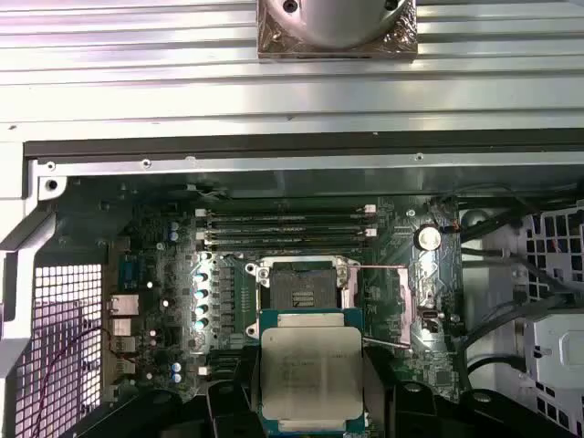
Please tell me the depth of the flat square silver-grey cpu located at x=312, y=374 as seen from the camera. (Unit: inches) About 6.0 in
At what distance from the camera does point x=346, y=318 appear? (Unit: inches) About 6.2 in
Check: point x=406, y=340 nearer than 25 in to camera? (Y/N) Y
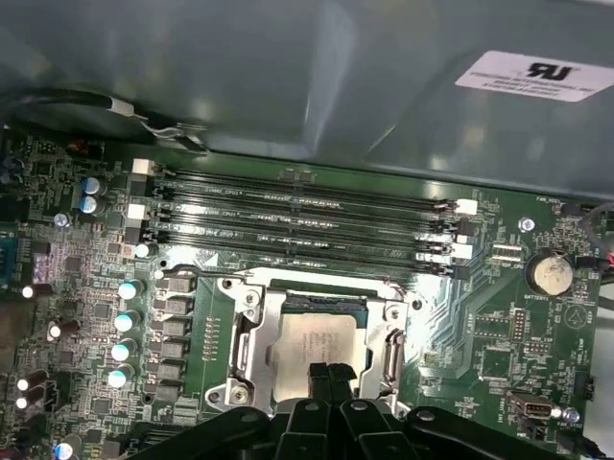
Please tell me the depth of the grey case wall located at x=289, y=78 as seen from the camera. (Unit: inches) About 4.1 in
At what distance from the camera does the silvery cpu cover located at x=251, y=337 appear? (Unit: inches) About 6.9 in
Check: the coin battery located at x=549, y=273 nearer than 16 in to camera? (Y/N) Y
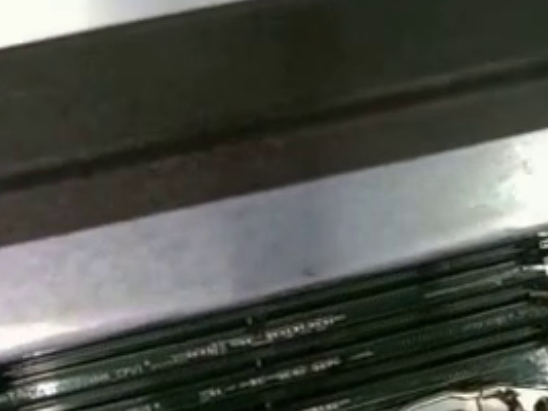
Please tell me the depth of point x=284, y=317 as seen from the camera. (Unit: inches) About 7.7 in
At what distance from the camera does point x=290, y=409 appear? (Unit: inches) About 7.8 in
Check: point x=1, y=385 nearer than 10 in to camera? (Y/N) Y
